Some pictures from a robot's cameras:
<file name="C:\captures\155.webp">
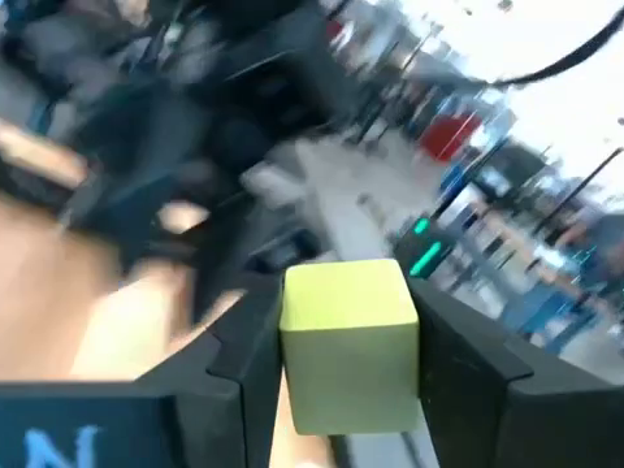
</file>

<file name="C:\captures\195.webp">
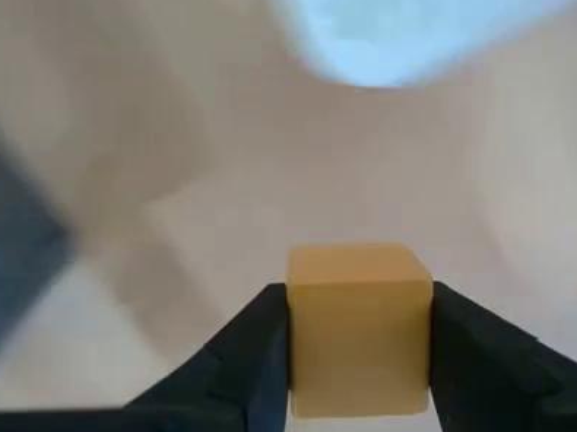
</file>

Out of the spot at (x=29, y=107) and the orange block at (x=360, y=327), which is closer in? the orange block at (x=360, y=327)
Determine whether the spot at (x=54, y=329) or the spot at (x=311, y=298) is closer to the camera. the spot at (x=311, y=298)
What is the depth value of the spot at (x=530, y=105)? 20.2 centimetres
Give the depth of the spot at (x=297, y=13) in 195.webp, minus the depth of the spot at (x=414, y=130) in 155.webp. -525.6 centimetres
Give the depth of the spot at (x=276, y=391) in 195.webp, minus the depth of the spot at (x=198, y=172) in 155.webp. -12.9 centimetres
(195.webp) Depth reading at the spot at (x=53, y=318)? 26.3 centimetres
